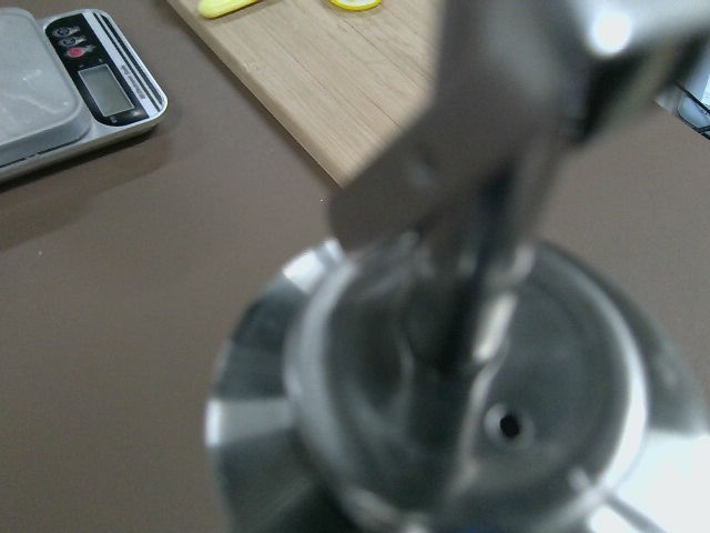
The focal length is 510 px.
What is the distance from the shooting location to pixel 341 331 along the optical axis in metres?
0.14

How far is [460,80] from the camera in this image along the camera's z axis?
0.256 ft

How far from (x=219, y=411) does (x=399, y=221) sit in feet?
0.28

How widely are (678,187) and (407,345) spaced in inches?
14.35

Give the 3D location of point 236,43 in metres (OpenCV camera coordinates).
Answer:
(-0.098, -0.180, 0.419)

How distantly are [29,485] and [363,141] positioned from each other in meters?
0.28

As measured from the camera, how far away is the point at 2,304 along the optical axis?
296 mm

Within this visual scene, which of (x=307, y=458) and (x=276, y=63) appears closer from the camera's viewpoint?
(x=307, y=458)

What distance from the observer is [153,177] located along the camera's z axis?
35.7cm

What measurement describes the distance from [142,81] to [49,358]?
0.21 meters

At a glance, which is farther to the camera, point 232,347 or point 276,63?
point 276,63

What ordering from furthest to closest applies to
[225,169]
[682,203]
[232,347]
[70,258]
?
[682,203]
[225,169]
[70,258]
[232,347]

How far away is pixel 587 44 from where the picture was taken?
0.07 m

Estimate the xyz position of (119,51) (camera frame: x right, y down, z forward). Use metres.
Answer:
(-0.182, -0.163, 0.393)

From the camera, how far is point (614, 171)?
404 millimetres

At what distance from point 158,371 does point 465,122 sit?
0.25 metres

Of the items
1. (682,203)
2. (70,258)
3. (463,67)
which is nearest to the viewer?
(463,67)

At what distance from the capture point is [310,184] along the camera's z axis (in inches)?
14.43

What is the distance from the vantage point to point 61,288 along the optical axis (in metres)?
0.30

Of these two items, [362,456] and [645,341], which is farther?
[645,341]

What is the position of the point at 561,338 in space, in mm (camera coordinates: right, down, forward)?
(61, 22, 151)

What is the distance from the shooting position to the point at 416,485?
123 millimetres

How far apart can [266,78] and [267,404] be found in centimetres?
31.8
